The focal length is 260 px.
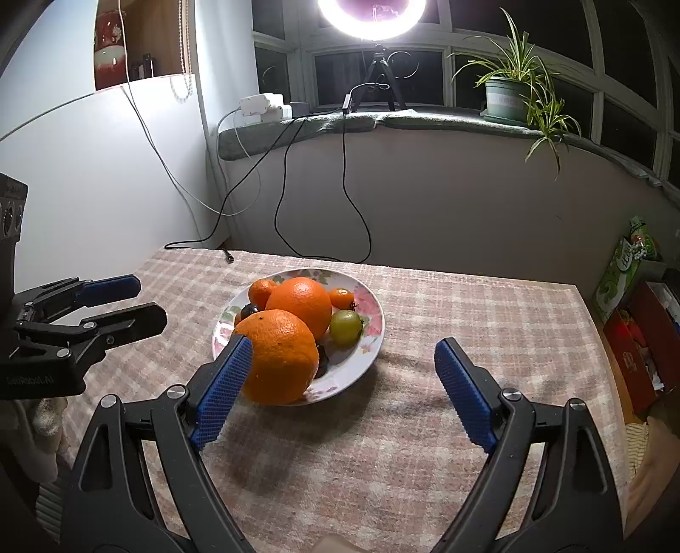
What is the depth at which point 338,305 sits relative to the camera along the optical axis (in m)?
0.273

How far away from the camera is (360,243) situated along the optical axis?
2.196 ft

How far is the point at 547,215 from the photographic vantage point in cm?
47.8

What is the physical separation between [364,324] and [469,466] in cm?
17.3

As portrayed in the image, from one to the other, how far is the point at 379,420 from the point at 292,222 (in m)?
0.570

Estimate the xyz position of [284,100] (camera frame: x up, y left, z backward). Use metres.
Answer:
(0.818, 0.277, -1.060)

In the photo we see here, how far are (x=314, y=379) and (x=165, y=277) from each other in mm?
346

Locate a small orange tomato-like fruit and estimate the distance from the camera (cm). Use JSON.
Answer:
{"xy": [341, 298], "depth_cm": 27.3}

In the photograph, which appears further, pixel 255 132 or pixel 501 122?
pixel 255 132

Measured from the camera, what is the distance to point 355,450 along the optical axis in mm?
175

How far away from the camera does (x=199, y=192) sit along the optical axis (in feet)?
2.023

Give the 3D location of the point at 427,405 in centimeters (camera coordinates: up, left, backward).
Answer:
(-12.1, -7.7, -20.2)

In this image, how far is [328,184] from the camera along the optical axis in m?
0.593

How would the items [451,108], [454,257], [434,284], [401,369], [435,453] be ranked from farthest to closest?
[451,108], [454,257], [434,284], [401,369], [435,453]

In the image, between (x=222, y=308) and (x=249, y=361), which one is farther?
(x=222, y=308)

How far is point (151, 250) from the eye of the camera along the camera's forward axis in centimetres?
48.3

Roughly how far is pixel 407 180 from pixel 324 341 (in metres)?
0.417

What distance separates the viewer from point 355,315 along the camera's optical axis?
0.254 meters

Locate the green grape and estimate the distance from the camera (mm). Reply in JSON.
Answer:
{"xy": [345, 326], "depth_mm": 246}
